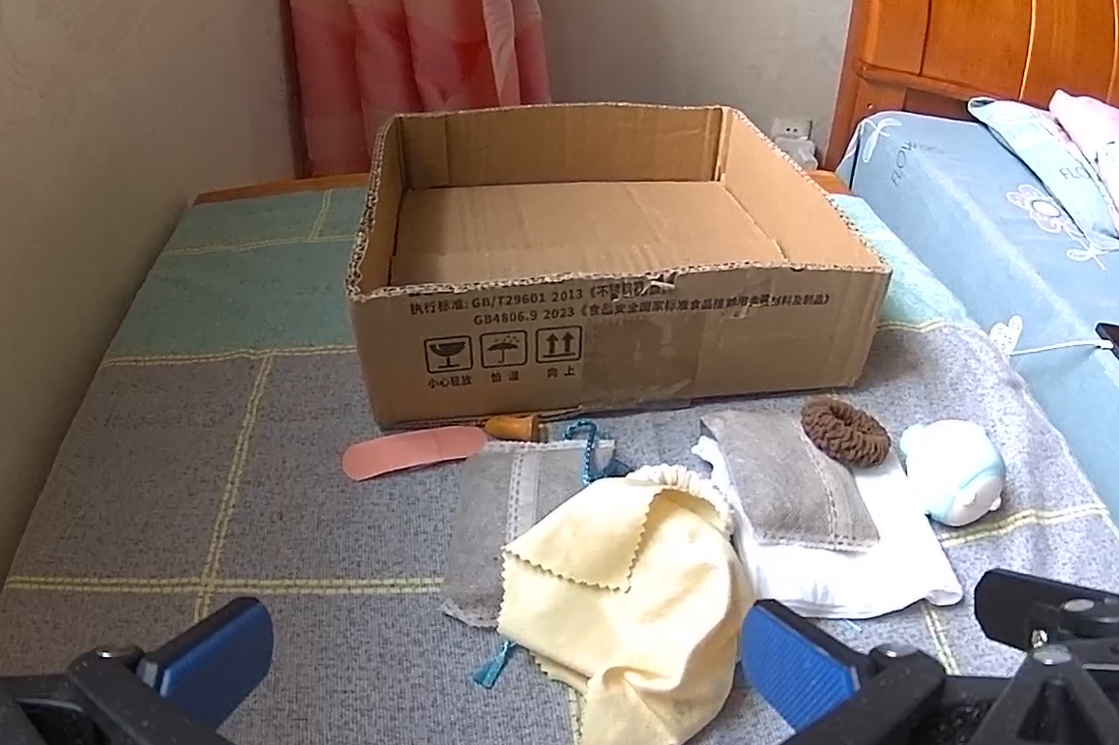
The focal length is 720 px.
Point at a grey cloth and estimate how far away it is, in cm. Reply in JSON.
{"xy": [798, 494], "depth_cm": 27.8}
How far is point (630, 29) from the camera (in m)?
1.160
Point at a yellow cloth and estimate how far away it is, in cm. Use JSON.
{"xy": [626, 594], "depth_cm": 25.3}
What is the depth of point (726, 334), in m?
0.320
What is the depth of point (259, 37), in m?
0.696
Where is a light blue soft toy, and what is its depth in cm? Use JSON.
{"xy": [954, 468], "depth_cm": 27.2}
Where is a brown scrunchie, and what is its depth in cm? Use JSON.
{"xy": [846, 433], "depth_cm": 29.3}
